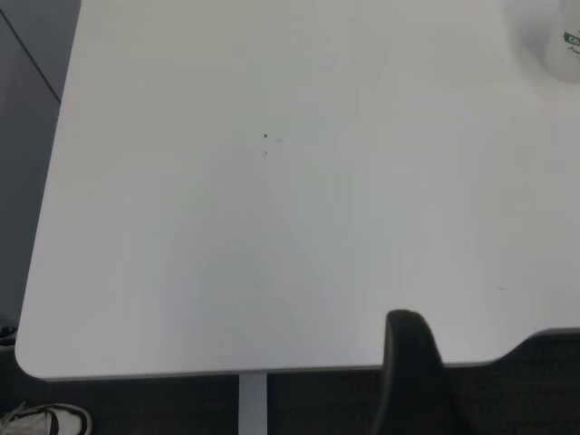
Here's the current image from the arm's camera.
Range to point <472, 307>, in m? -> Close to 0.474m.
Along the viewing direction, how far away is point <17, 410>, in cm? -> 130.6cm.
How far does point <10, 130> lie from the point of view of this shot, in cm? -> About 100.2cm from the camera.
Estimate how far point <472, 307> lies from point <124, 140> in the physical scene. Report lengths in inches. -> My estimate is 14.8in.
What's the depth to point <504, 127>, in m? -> Point <504, 127> sits about 0.557m away.
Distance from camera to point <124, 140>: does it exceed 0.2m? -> yes
